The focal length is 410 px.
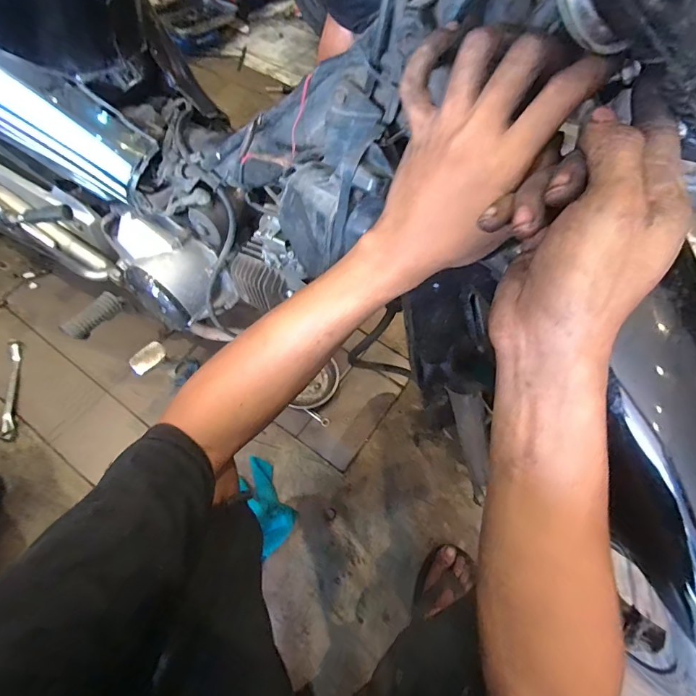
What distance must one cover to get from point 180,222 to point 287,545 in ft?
1.945

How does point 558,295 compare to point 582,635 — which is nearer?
point 558,295

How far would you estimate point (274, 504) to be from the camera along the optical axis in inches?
30.01

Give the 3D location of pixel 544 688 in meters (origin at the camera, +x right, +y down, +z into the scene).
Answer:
(0.112, 0.195, 0.240)

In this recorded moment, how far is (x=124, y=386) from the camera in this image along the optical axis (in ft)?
3.097

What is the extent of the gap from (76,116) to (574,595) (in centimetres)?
67.1

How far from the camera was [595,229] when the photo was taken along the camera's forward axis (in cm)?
17.1

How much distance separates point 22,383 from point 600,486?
1110 mm

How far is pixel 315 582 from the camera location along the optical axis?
0.746m

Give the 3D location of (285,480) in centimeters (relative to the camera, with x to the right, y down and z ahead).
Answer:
(-12.6, 26.7, 83.3)

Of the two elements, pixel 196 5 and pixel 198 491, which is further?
pixel 196 5

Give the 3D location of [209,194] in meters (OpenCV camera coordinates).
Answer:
(-0.188, -0.209, 0.552)

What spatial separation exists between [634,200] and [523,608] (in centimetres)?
22.6

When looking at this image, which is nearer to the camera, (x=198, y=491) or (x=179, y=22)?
(x=198, y=491)

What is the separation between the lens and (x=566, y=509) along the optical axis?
0.219 metres

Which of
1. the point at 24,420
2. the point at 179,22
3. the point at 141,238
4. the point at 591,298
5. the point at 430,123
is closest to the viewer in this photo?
the point at 591,298

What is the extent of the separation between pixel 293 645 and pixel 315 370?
62.1 centimetres

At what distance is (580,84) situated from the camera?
0.188 meters

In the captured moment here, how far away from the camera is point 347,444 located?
864 millimetres

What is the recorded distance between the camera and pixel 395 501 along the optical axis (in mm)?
834

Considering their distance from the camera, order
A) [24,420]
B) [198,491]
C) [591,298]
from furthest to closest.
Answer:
[24,420]
[198,491]
[591,298]

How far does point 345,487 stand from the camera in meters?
0.816

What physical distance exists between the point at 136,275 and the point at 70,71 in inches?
10.28
